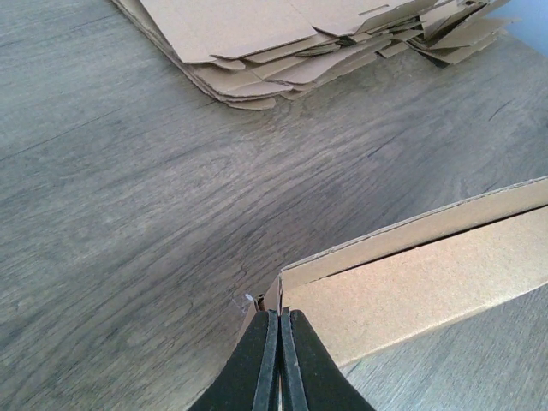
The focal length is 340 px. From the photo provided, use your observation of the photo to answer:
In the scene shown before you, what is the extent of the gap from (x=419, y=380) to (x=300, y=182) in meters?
0.18

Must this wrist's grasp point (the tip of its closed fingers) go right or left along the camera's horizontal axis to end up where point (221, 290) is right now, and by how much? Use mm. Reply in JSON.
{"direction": "left", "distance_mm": 41}

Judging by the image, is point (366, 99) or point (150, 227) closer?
point (150, 227)

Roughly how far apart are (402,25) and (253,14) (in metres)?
0.19

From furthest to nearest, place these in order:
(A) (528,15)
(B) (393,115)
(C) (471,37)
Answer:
1. (A) (528,15)
2. (C) (471,37)
3. (B) (393,115)

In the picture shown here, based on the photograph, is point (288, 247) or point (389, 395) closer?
point (389, 395)

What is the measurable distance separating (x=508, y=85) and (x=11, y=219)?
1.941ft

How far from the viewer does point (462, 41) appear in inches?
16.98

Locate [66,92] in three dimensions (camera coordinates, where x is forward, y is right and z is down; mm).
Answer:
(316, -201, -111)

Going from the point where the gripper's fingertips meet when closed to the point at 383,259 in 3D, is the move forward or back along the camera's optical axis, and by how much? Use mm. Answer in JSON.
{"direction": "forward", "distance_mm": 32}

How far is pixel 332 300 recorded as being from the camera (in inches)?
4.56

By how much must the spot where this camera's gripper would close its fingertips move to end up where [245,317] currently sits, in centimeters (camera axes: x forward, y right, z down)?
(14.3, -2.3, 4.2)

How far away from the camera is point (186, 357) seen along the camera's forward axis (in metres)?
0.22

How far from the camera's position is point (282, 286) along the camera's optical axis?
111mm

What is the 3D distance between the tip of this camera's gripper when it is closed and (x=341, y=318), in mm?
28

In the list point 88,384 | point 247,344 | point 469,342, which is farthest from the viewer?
point 469,342

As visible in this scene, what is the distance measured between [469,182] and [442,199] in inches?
1.83

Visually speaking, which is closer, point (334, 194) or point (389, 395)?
point (389, 395)

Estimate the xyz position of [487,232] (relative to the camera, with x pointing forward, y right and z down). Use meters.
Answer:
(0.142, 0.090, 0.010)

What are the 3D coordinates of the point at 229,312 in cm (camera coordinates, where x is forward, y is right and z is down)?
(23.7, -3.4, 7.4)

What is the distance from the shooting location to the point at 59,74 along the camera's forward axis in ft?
1.07

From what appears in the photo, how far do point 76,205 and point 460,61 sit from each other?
51.3 cm

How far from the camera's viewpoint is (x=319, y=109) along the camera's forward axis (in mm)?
367

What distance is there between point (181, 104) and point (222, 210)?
0.423ft

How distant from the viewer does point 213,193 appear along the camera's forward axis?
0.29 m

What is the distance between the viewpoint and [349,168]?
0.33 meters

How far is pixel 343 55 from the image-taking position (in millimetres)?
365
